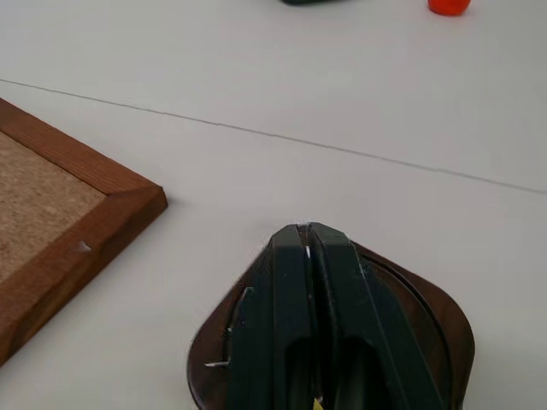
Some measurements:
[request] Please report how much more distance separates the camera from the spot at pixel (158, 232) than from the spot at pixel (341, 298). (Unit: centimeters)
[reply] 8.2cm
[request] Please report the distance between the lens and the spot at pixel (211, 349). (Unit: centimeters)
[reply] 8.8cm
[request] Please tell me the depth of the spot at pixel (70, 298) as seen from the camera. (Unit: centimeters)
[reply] 12.4cm
